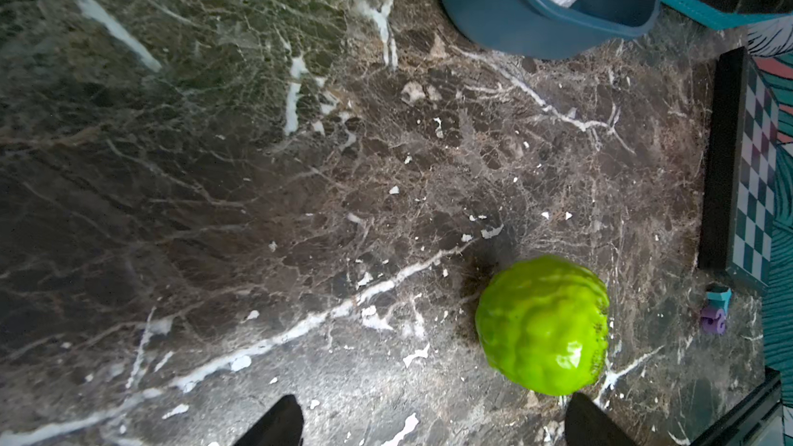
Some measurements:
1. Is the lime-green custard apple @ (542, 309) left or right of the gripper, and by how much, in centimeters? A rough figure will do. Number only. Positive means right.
6
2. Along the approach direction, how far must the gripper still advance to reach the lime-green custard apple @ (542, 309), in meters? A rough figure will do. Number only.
0.07
